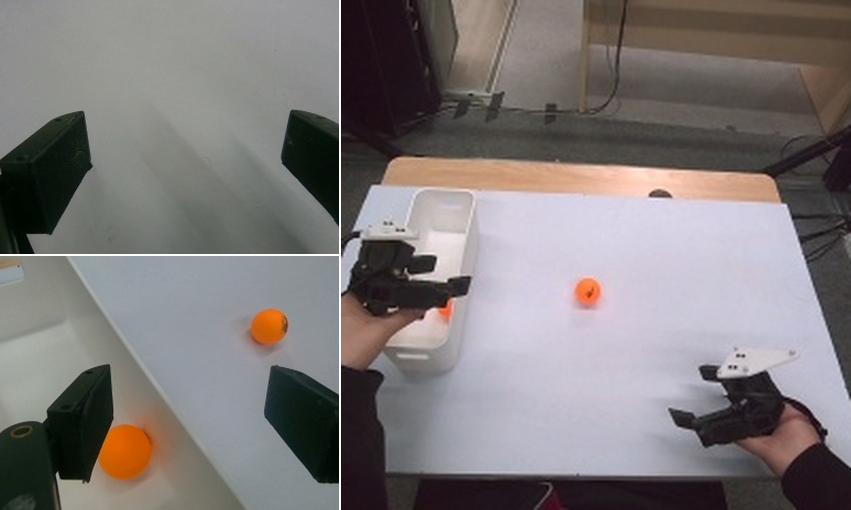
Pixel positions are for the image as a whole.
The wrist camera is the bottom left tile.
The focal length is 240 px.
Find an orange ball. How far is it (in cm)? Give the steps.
Pixel: (125, 451)
Opposite edges: (118, 478), (135, 426)
Size in the image = sqrt((135 - 118)^2 + (478 - 426)^2) = 55 px
Real size: about 4.0 cm
Depth = focal length * real size / size in the image = 240 * 4.0 / 55 = 17.5 cm
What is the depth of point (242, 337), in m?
0.289
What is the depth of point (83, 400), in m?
0.074
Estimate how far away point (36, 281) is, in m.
0.213
